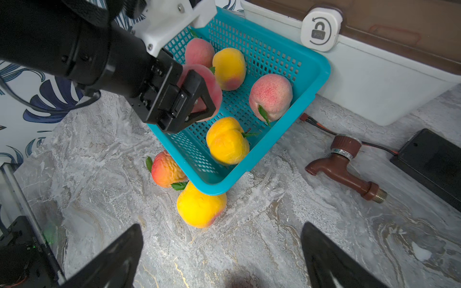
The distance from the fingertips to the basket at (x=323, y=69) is 254 mm.
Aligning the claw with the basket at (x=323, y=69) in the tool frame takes 146 mm right and 71 mm up.
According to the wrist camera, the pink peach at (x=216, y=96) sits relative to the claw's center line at 36 mm up.
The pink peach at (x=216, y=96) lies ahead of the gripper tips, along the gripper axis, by 179 mm.
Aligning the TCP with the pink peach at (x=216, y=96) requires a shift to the left.
